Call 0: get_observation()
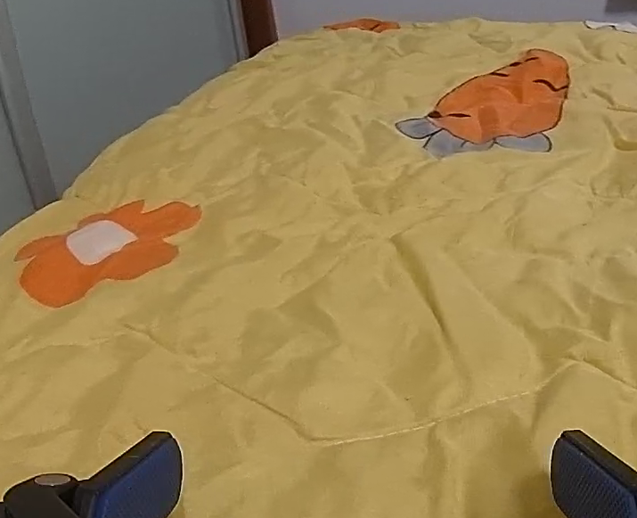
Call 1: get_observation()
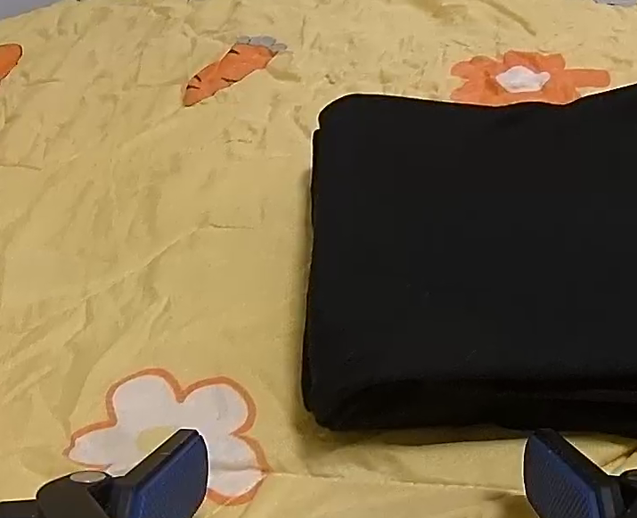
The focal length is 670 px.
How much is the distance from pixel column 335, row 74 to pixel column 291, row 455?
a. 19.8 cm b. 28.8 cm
b. 28.8 cm
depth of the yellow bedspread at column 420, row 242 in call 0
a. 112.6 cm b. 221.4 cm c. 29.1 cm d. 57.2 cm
c. 29.1 cm
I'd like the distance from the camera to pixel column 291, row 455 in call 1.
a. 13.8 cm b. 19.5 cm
b. 19.5 cm
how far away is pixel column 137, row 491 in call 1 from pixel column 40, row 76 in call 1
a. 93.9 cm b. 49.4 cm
b. 49.4 cm
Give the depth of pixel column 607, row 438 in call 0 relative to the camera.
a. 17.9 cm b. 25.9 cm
a. 17.9 cm
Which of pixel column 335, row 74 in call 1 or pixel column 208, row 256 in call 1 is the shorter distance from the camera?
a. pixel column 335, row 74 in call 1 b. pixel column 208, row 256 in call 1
b. pixel column 208, row 256 in call 1
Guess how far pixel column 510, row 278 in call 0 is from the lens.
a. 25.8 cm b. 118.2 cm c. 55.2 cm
a. 25.8 cm
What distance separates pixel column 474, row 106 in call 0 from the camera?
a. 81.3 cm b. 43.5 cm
b. 43.5 cm
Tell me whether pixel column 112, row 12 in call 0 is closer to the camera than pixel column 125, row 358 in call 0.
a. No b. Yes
a. No
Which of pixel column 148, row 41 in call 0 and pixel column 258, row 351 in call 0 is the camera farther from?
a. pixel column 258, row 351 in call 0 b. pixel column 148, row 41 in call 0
b. pixel column 148, row 41 in call 0
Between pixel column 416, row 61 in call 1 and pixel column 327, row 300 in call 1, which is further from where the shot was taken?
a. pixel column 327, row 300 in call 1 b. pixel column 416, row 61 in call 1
b. pixel column 416, row 61 in call 1
